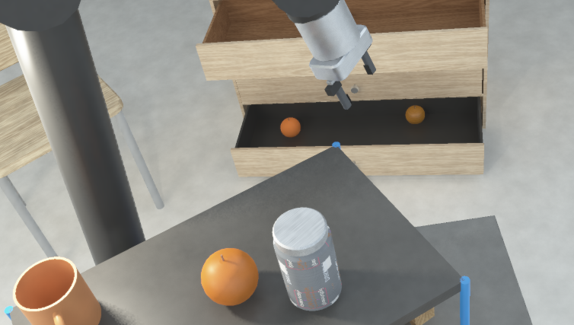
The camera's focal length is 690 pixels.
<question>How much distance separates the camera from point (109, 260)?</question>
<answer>About 92.5 centimetres.</answer>
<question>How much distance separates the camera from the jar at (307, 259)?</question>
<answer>About 73.9 centimetres.</answer>
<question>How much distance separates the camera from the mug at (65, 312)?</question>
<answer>About 79.8 centimetres.</answer>
